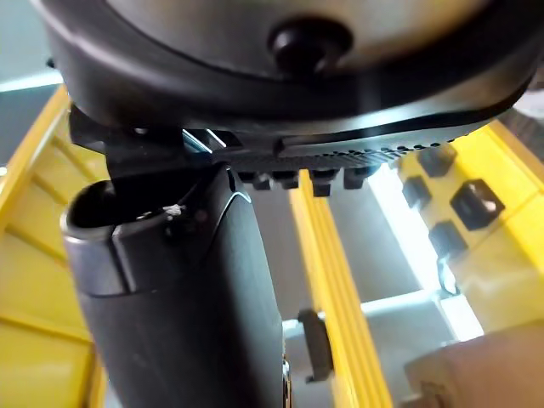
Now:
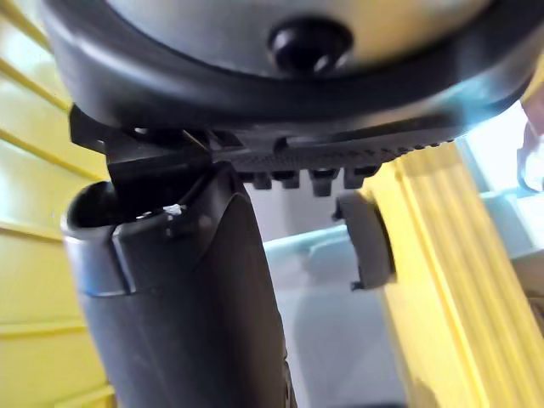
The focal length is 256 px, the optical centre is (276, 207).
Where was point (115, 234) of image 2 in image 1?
on the gripper
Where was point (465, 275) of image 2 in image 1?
[338, 333]
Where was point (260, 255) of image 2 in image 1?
on the gripper
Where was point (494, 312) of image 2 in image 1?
[348, 348]
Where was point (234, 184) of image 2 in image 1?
on the gripper
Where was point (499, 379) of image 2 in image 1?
[352, 378]
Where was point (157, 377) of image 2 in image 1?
on the gripper
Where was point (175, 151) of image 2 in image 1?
on the gripper
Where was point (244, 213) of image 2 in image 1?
on the gripper
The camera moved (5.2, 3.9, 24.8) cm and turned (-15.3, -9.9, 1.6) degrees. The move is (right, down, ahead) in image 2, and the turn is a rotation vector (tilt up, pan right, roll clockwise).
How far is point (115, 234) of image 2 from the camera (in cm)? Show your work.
In image 1: it moves with the camera, so can't triangulate
Depth ≈ 5.1 cm
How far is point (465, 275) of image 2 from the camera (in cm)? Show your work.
In image 1: (338, 333)
Lens distortion: small
Corrected for the turn = (338, 333) rotated by (15.3, 9.9, -1.6) degrees = (382, 259)
Parallax in x = 382 - 465 = -83 px
Pixels from centre = 382 - 276 = 106 px
Depth = (focal length · move right - pixels from centre · move ahead) / parallax = (256 · 5.2 - 106 · 24.8) / (-83) = (1331.2 - 2628.8) / (-83) = -1297.6 / (-83) = 15.6 cm
